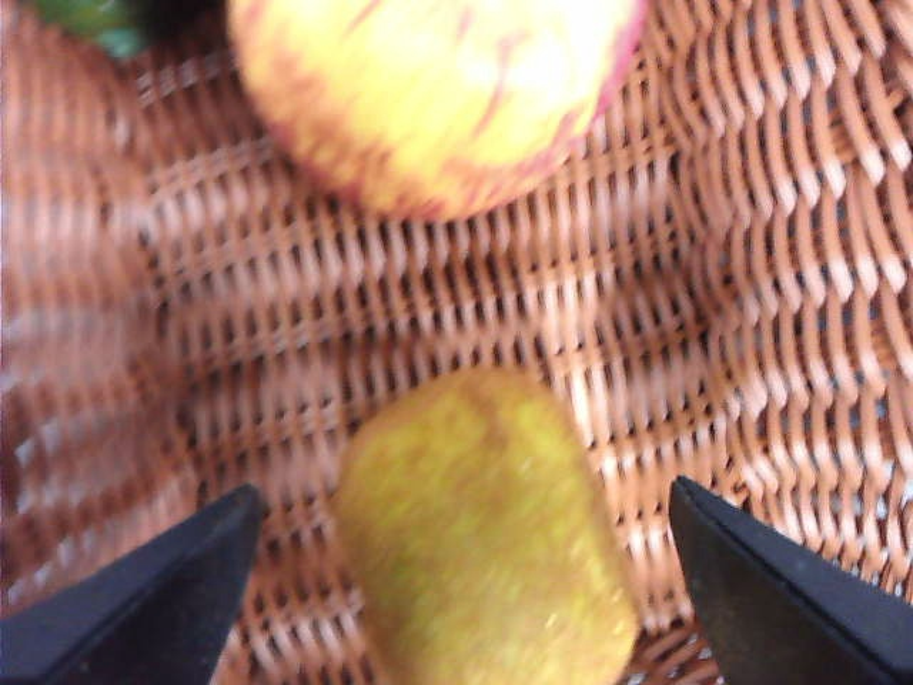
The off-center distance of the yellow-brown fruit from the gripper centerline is 0.2cm right.
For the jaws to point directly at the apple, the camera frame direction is up.
